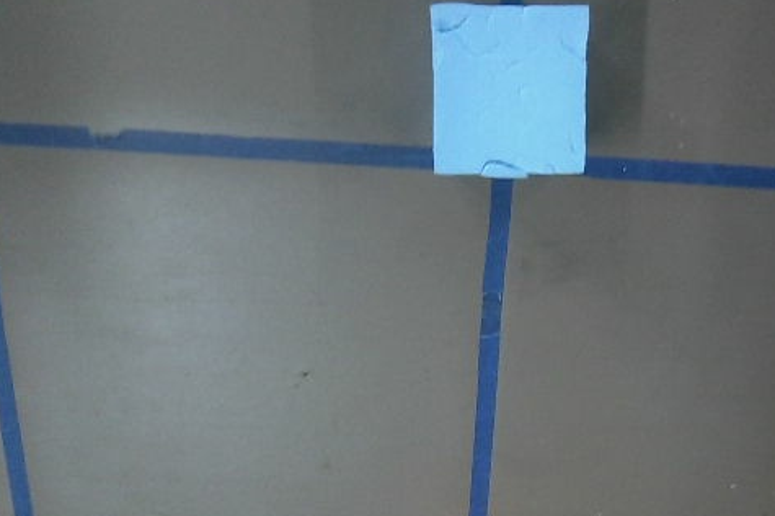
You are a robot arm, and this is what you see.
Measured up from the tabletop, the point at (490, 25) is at 58 mm.
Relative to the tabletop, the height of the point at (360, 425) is 0 mm.
